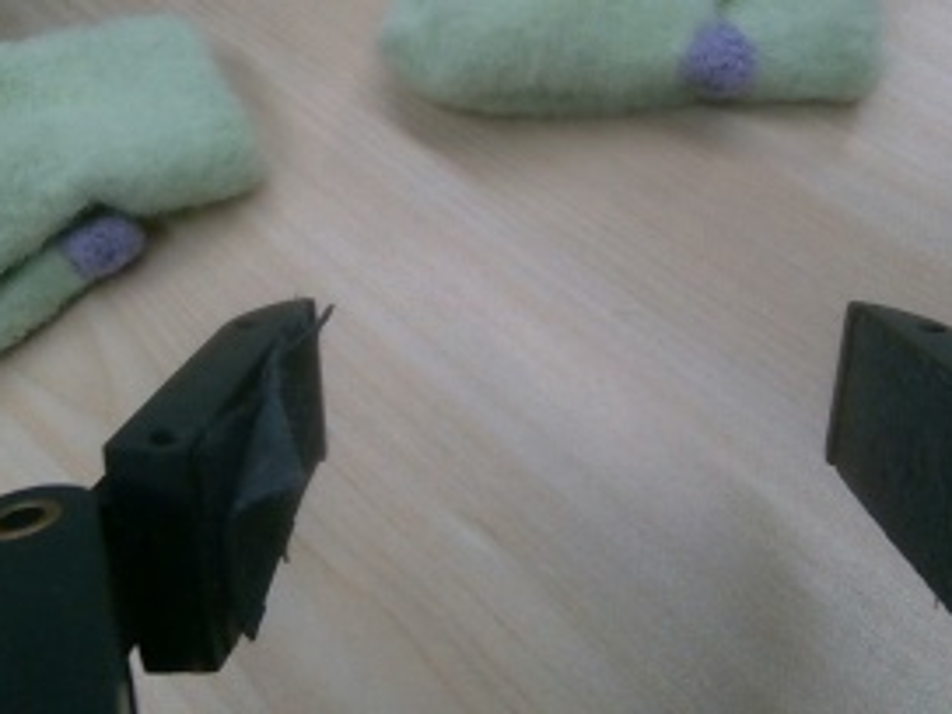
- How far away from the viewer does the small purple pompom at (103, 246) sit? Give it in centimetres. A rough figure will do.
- Approximately 16 centimetres
